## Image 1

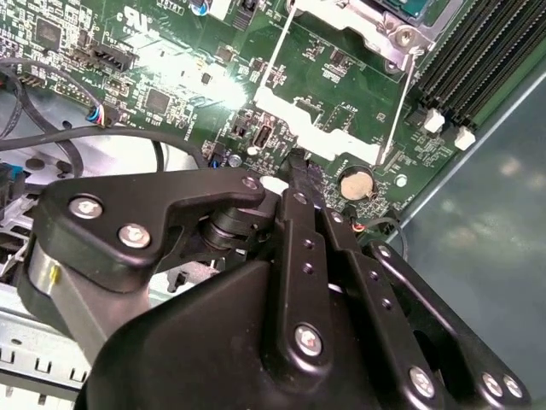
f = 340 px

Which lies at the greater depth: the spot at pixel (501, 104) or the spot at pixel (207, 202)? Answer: The spot at pixel (501, 104)
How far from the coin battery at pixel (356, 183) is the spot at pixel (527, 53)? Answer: 10.3 centimeters
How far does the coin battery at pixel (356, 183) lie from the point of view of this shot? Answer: 20.1 centimeters
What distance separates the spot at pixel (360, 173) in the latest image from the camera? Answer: 19.8 centimeters
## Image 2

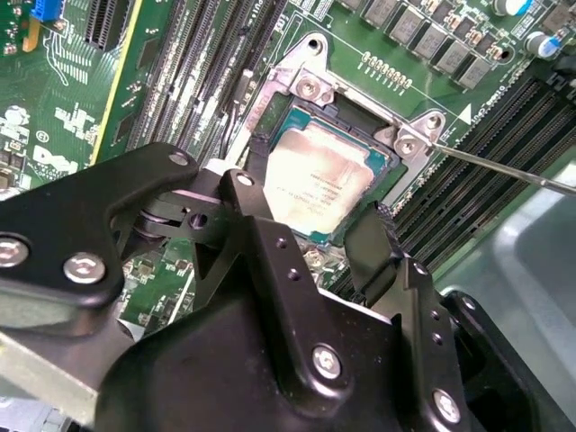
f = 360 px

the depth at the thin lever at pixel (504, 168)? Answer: 11.1 centimeters
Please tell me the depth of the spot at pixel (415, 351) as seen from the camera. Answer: 7.9 centimeters
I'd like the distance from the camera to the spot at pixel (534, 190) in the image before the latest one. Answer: 14.4 centimeters
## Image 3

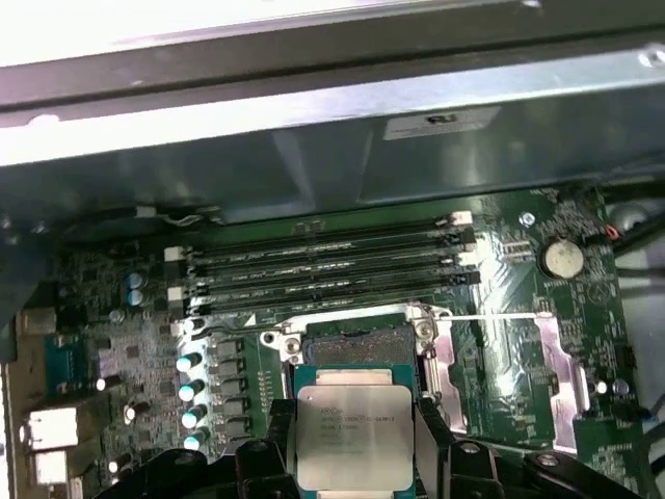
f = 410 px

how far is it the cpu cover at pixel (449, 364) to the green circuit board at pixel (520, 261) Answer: 6.8 centimeters
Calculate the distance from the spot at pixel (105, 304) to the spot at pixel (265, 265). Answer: 9.1 centimeters
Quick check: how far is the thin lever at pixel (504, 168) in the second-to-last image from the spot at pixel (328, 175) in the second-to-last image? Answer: 6.4 centimeters
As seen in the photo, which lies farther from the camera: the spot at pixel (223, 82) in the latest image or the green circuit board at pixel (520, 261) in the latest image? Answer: The green circuit board at pixel (520, 261) in the latest image
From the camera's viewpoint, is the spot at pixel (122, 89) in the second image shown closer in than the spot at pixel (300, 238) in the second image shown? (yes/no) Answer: Yes
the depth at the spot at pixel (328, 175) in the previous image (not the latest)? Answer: 14.9 centimeters
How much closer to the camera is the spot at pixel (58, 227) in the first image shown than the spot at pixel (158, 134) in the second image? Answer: 8.2 centimeters
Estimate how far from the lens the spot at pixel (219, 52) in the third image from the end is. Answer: 16.8 centimeters
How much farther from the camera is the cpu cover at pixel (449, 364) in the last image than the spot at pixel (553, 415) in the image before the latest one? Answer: 12.1 centimeters
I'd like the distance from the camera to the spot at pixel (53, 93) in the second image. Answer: 14.0 centimeters
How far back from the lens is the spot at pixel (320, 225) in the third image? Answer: 22.3 centimeters
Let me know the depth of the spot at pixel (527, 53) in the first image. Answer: 16.1 centimeters
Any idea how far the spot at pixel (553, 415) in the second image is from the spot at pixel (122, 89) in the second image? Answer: 14.8 centimeters
